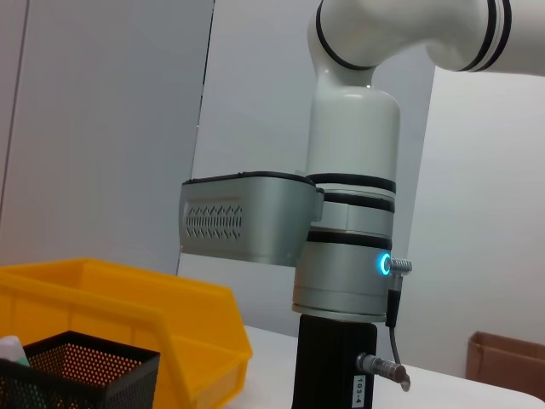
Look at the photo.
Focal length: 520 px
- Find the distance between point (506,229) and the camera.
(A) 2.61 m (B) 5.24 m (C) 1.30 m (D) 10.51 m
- A
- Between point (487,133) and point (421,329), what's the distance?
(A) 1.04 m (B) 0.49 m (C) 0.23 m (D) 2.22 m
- A
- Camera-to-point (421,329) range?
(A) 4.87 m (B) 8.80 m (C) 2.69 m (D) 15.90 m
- C
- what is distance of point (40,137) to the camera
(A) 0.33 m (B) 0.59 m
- B
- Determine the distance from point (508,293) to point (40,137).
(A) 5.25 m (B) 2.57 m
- B
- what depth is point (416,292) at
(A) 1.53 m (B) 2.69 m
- B
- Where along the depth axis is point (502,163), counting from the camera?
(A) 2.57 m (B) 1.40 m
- A
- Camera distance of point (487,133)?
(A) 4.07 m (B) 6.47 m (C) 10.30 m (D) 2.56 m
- D
